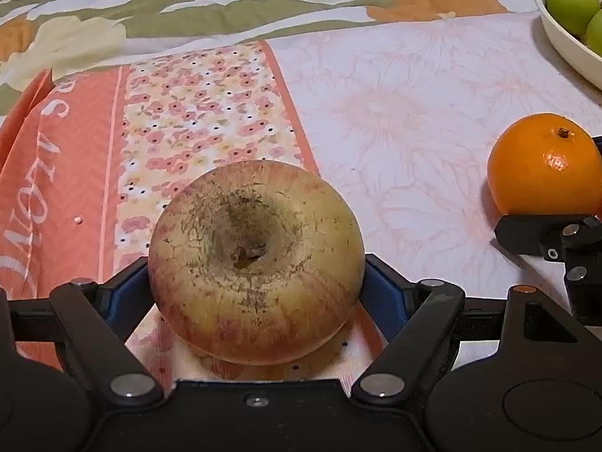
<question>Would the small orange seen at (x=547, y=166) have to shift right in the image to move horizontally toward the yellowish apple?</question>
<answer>No.</answer>
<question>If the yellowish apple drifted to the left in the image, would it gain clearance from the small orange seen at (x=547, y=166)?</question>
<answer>Yes.</answer>
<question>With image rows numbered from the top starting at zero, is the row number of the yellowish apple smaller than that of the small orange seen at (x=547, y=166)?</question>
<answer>No.</answer>
